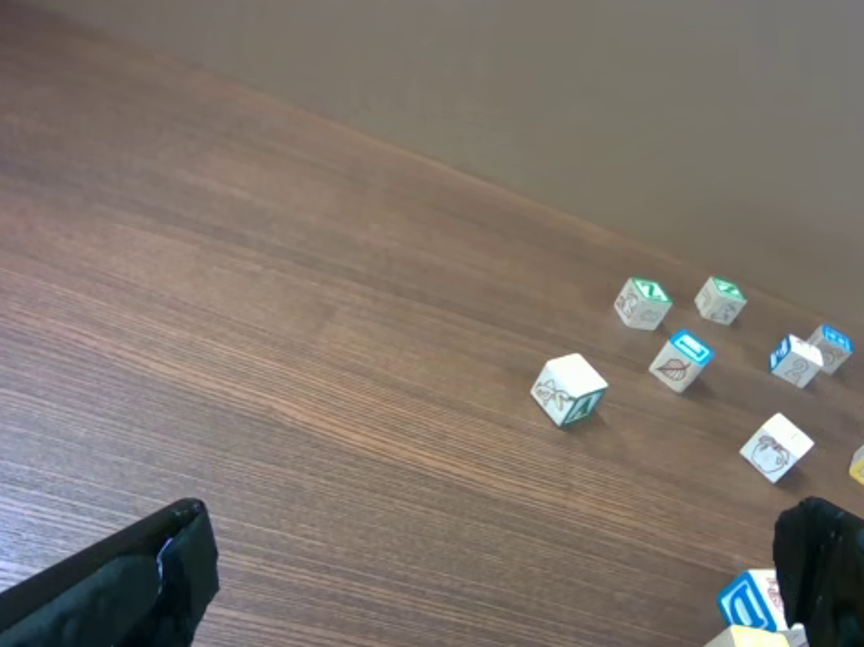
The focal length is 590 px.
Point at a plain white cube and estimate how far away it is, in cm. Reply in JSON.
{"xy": [779, 445], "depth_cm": 39.2}
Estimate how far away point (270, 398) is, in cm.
30.2
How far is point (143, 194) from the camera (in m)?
0.392
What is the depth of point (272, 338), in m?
0.334
